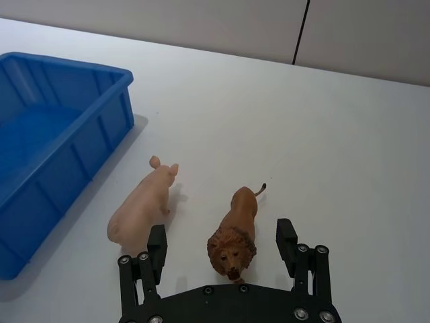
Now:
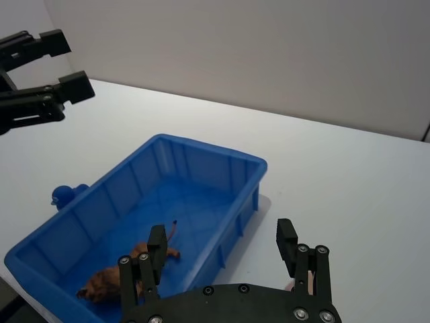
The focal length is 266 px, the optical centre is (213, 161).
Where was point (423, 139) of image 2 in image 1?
[293, 62]
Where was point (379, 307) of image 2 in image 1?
[235, 191]
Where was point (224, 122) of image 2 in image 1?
[106, 53]
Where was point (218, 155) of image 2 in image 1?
[82, 72]
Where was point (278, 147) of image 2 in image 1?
[161, 73]
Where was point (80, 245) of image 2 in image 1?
out of view
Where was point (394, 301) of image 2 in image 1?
[248, 184]
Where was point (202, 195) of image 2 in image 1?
[74, 120]
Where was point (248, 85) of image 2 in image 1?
[130, 12]
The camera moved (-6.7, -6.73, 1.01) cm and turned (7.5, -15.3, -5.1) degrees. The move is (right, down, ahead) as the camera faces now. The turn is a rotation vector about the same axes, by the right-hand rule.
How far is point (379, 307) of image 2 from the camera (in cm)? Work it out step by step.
In image 1: (235, 191)
Lens distortion: small
Without the rotation = (235, 191) rotated by (-7.5, 15.3, 5.1) degrees = (307, 235)
Disparity in x = 307 - 379 = -72 px
Pixels from centre = 307 - 213 = 94 px
Depth = (focal length * move right - pixels from centre * move ahead) / disparity = (266 * (-6.7) - 94 * 1.01) / (-72) = (-1782.2 - 94.94) / (-72) = -1877.14 / (-72) = 26.1 cm
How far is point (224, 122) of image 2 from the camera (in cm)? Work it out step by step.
In image 1: (106, 53)
Lens distortion: small
Without the rotation = (106, 53) rotated by (-7.5, 15.3, 5.1) degrees = (192, 92)
Disparity in x = 192 - 224 = -32 px
Pixels from centre = 192 - 213 = -21 px
Depth = (focal length * move right - pixels from centre * move ahead) / disparity = (266 * (-6.7) - (-21) * 1.01) / (-32) = (-1782.2 - (-21.21)) / (-32) = -1760.99 / (-32) = 55.0 cm
